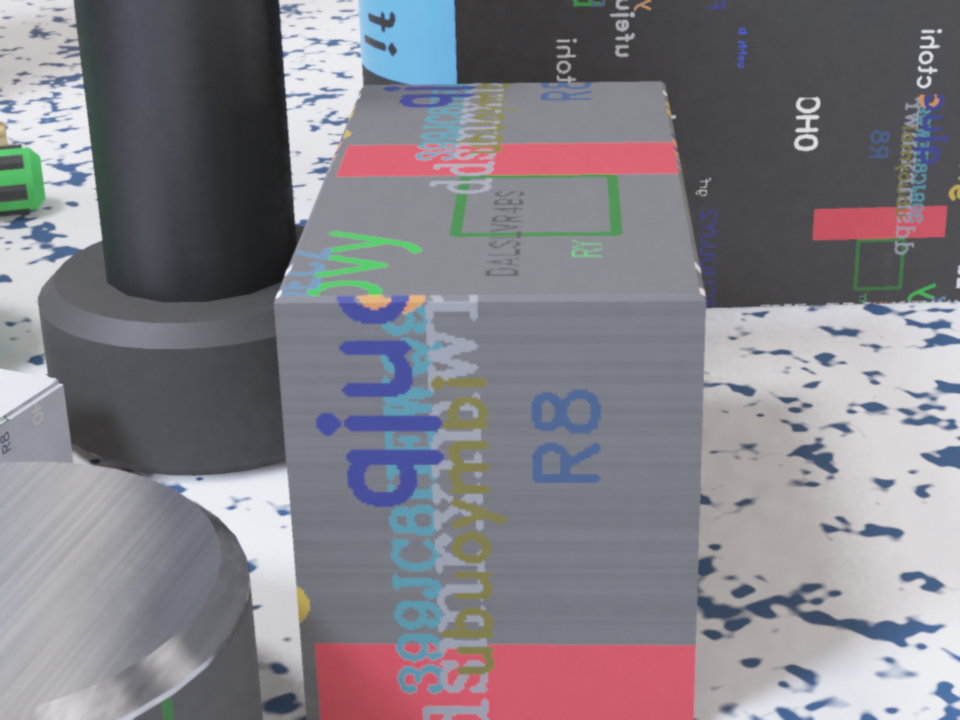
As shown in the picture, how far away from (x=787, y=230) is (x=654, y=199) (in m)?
0.152

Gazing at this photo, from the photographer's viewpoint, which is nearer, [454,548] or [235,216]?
[454,548]

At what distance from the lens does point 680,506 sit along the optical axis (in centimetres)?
26.8

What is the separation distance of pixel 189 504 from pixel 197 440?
7.8 cm

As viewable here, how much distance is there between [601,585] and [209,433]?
0.117 meters

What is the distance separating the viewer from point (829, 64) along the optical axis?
16.56 inches

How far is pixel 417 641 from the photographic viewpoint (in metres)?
0.280

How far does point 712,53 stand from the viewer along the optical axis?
419 millimetres

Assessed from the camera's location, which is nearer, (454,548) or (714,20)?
(454,548)

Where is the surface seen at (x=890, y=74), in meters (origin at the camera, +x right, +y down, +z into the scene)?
(0.099, -0.069, 0.422)

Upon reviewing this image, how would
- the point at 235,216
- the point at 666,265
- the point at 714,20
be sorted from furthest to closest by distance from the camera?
the point at 714,20, the point at 235,216, the point at 666,265

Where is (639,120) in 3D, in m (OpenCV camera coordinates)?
(0.031, -0.046, 0.336)

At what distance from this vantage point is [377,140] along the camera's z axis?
0.328 meters

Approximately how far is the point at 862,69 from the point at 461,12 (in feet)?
0.320

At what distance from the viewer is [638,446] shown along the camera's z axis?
26.4 centimetres

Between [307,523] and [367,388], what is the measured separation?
0.083 ft

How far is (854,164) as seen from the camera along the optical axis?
0.431 metres

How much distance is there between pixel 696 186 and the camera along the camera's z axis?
1.420 feet

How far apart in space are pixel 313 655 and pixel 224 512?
0.079m

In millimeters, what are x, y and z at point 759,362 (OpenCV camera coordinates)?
(66, 1, 416)

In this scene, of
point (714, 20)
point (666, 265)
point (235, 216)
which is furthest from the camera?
point (714, 20)

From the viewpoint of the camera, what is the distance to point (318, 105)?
63.0cm
